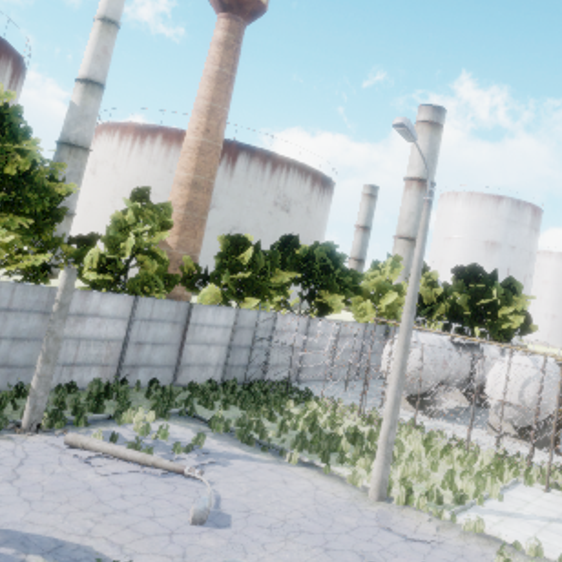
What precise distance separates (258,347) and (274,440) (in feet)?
32.1

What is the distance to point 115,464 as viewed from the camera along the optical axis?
54.7ft

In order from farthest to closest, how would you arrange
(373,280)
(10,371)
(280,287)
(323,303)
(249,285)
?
(373,280)
(323,303)
(280,287)
(249,285)
(10,371)

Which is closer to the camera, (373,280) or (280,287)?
(280,287)

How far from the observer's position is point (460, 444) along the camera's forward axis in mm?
24572

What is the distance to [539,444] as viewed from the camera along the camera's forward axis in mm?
26397

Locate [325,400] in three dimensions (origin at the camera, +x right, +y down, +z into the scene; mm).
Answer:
(2265, 5373, 27612)

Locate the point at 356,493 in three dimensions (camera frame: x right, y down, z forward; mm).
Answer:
(2269, 5890, 17036)

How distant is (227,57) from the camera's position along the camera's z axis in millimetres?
68371

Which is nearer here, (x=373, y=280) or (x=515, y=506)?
(x=515, y=506)

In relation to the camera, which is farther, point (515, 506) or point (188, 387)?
point (188, 387)

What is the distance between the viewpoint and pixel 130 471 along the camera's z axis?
1628 centimetres

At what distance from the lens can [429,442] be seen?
23.7 meters

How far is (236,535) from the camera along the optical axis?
1339 cm

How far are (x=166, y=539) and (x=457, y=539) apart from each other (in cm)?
693

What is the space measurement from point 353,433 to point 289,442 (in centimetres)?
353

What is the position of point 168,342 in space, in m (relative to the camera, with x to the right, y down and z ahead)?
(-4.63, 2.52, 27.20)

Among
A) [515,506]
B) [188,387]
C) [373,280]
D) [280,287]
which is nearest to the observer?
[515,506]

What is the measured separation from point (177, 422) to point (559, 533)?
1277 centimetres

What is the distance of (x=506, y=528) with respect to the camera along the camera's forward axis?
15.9 meters

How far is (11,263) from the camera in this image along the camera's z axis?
29635mm

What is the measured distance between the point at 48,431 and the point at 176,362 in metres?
9.24

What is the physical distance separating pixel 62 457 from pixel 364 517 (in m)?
7.88
